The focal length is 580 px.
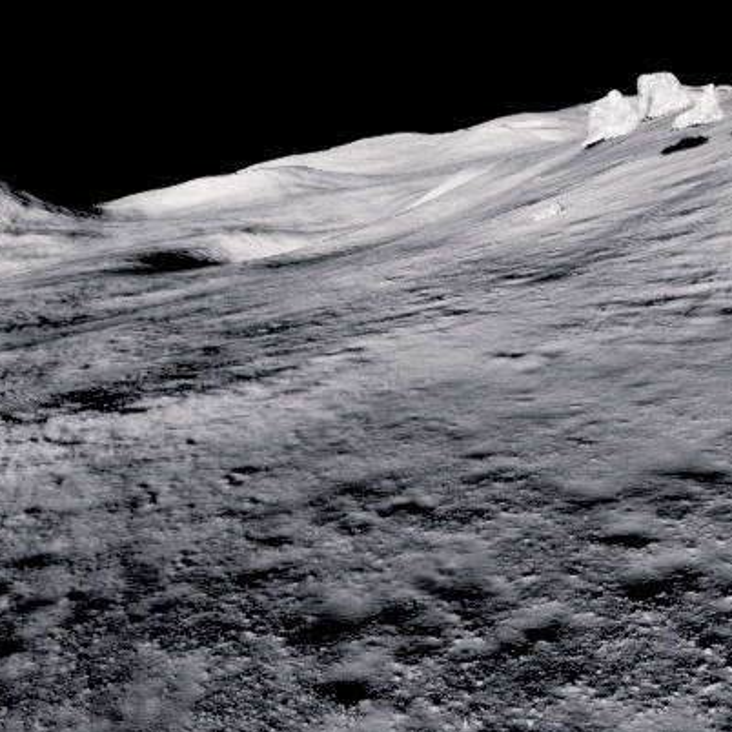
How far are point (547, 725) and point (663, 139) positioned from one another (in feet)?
182

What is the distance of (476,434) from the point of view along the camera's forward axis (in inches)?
480

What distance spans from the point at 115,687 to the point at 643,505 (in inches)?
297

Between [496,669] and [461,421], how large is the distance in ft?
24.7

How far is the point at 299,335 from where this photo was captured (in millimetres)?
28353

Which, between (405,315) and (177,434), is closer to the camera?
(177,434)

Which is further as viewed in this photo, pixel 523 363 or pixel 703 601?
pixel 523 363

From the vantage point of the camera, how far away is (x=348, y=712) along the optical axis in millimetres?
5927

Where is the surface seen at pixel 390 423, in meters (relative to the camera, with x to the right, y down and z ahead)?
(0.64, 1.45, 14.29)

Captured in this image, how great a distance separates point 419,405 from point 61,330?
53393 millimetres

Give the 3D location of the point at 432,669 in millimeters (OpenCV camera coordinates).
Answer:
(743, 3405, 6193)

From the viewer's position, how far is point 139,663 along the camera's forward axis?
7.75 metres

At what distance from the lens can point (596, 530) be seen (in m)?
7.73

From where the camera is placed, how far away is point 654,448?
945 cm

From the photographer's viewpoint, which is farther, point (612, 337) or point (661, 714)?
point (612, 337)

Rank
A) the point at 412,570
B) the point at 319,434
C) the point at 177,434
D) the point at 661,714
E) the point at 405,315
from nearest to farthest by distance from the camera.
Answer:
the point at 661,714 < the point at 412,570 < the point at 319,434 < the point at 177,434 < the point at 405,315

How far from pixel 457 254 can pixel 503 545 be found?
31.9 meters

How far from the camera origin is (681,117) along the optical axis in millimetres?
34480

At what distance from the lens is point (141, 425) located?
20047 millimetres

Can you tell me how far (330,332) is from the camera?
2733 centimetres

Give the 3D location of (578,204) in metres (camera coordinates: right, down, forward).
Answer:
(14.04, -10.49, 38.31)

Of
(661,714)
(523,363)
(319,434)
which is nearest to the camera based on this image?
(661,714)

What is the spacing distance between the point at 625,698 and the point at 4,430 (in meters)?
24.5
